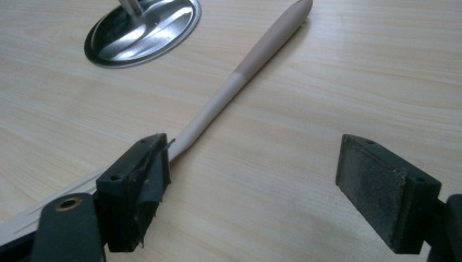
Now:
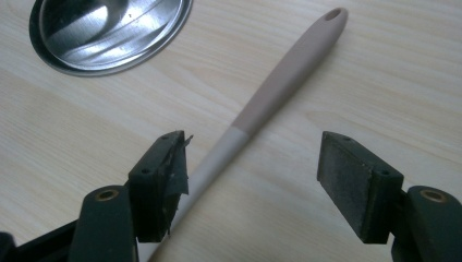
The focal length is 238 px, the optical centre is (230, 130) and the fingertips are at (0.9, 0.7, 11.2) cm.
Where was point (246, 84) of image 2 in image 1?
[243, 54]
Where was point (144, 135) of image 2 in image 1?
[165, 96]
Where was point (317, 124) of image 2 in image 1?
[299, 70]
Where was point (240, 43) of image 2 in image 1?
[237, 32]
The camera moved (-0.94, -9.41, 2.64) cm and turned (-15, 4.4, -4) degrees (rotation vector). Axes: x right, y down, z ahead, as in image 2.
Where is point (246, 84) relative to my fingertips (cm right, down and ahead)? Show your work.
Match in image 1: (243, 54)
Lens distortion: small
With the camera's turn undone = (243, 54) rotated by (15, -4.4, 4) degrees = (233, -22)
Parallax in y = -22 - 84 = -106 px
Pixels from centre = -22 - 130 = -152 px
Depth = (focal length * move down - pixels from centre * move ahead) / parallax = (238 * (-9.41) - (-152) * 2.64) / (-106) = (-2239.58 - (-401.28)) / (-106) = -1838.3 / (-106) = 17.3 cm
Right of the camera = (x - centre x) * depth / focal length = (246 - 230) * 17.3 / 238 = 1.2 cm
Down from the camera = (y - centre y) * depth / focal length = (84 - 130) * 17.3 / 238 = -3.3 cm
From the fingertips = (right, down, depth) - fingertips = (1.2, -3.3, 17.3) - (0.9, 0.7, 11.2) = (0.3, -4.0, 6.1) cm
Between the fingers? no
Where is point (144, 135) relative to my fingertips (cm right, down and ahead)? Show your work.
Match in image 1: (165, 96)
Lens distortion: small
With the camera's turn undone = (165, 96) rotated by (15, -4.4, 4) degrees = (144, 21)
Parallax in y = 21 - 135 = -114 px
Pixels from centre = 21 - 130 = -109 px
Depth = (focal length * move down - pixels from centre * move ahead) / parallax = (238 * (-9.41) - (-109) * 2.64) / (-114) = (-2239.58 - (-287.76)) / (-114) = -1951.82 / (-114) = 17.1 cm
Right of the camera = (x - centre x) * depth / focal length = (144 - 230) * 17.1 / 238 = -6.2 cm
Down from the camera = (y - centre y) * depth / focal length = (135 - 130) * 17.1 / 238 = 0.4 cm
From the fingertips = (right, down, depth) - fingertips = (-6.2, 0.4, 17.1) - (0.9, 0.7, 11.2) = (-7.1, -0.3, 5.9) cm
Between the fingers? no
